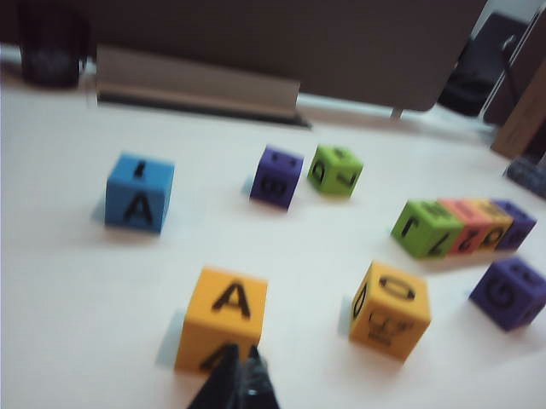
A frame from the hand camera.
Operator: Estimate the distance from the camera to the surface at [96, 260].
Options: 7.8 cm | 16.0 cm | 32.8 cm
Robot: 32.8 cm
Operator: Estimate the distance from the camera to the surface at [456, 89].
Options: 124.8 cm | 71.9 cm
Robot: 124.8 cm
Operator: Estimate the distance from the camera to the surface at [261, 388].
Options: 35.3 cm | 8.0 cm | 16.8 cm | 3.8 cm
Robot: 8.0 cm
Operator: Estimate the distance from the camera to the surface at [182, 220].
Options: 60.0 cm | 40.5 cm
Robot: 40.5 cm
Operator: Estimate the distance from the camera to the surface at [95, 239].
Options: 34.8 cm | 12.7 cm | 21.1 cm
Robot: 34.8 cm
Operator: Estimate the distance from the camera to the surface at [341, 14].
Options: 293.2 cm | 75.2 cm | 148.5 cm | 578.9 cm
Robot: 75.2 cm
